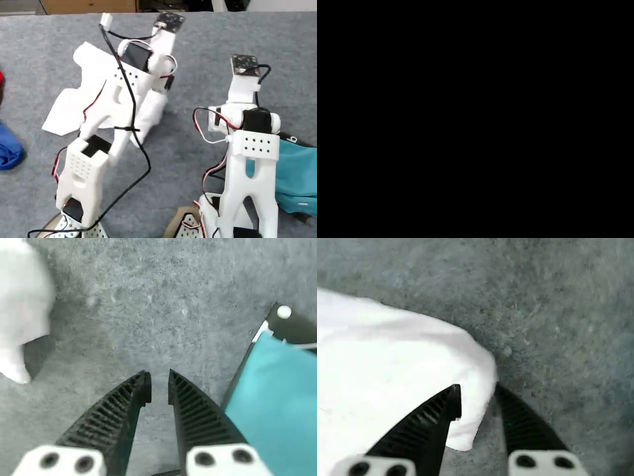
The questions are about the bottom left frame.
- depth from camera for the point at [229, 452]
- approximately 7.6 centimetres
- How much deeper does the point at [24, 324] sit in the image than the point at [76, 466]?
- approximately 11.0 centimetres
- Please tell me the depth of the teal shirt at pixel [277, 402] as seen from the camera.
- approximately 19.5 centimetres
- For this image, determine the depth of the white shirt at pixel [20, 312].
- approximately 17.5 centimetres
- Is the point at [69, 350] or is the point at [299, 350] the farther one from the camera?
- the point at [69, 350]
- Q: distance between the white shirt at pixel [20, 312] and the teal shirt at pixel [277, 402]?
- approximately 22.3 centimetres
- Please report the distance between the lens and the point at [224, 253].
- approximately 21.4 centimetres
- What's the depth of the point at [159, 391] in this frame?
- approximately 23.2 centimetres
